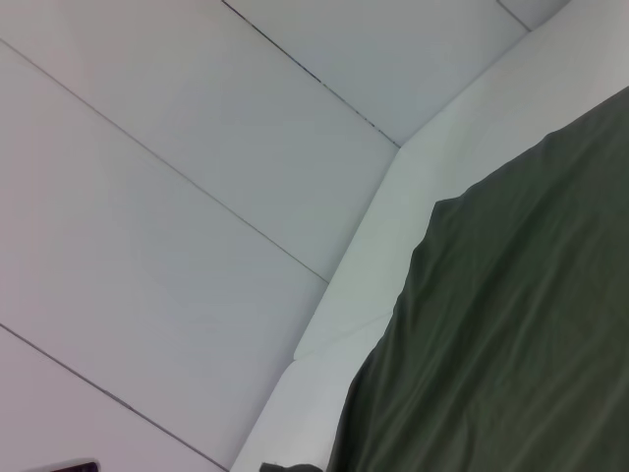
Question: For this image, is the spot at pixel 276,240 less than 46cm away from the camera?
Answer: no

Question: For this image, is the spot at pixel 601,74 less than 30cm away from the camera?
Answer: no

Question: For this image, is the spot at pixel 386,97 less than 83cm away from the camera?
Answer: no

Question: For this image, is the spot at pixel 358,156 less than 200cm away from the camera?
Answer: yes

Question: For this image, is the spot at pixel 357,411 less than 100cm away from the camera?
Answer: yes

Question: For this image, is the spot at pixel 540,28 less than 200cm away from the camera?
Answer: yes

